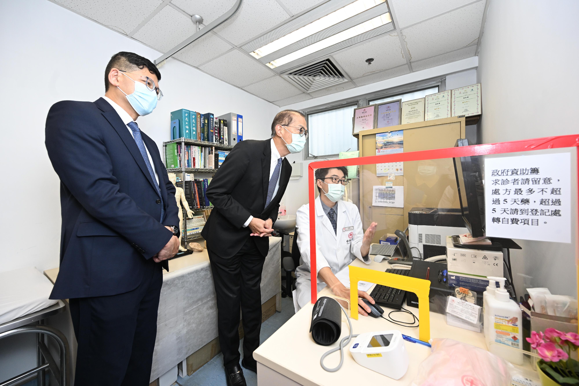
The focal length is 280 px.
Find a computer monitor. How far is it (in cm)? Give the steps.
Location: (471, 191)
Opposite edges: (461, 139), (478, 236)
Size in pixels = √((478 − 461)² + (236 − 139)²) = 98 px
Real size ≈ 30.0 cm
Distance = focal length × real size / size in pixels = 280 × 30.0 / 98 = 85.7 cm
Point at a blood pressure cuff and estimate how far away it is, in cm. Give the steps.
Location: (326, 321)
Opposite edges: (324, 345), (327, 297)
Size in pixels = √((327 − 324)² + (345 − 297)²) = 48 px
Real size ≈ 15.5 cm
Distance = focal length × real size / size in pixels = 280 × 15.5 / 48 = 90.4 cm
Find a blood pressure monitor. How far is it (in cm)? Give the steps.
Location: (381, 352)
Opposite edges: (354, 341), (407, 363)
Size in pixels = √((407 − 354)² + (363 − 341)²) = 57 px
Real size ≈ 15.7 cm
Distance = focal length × real size / size in pixels = 280 × 15.7 / 57 = 77.1 cm
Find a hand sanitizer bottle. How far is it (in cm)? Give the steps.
Location: (504, 325)
Opposite edges: (495, 278), (513, 363)
Size in pixels = √((513 − 495)² + (363 − 278)²) = 87 px
Real size ≈ 24.0 cm
Distance = focal length × real size / size in pixels = 280 × 24.0 / 87 = 77.2 cm
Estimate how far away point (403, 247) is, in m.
1.07
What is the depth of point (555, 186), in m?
0.67
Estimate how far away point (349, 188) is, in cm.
108.7
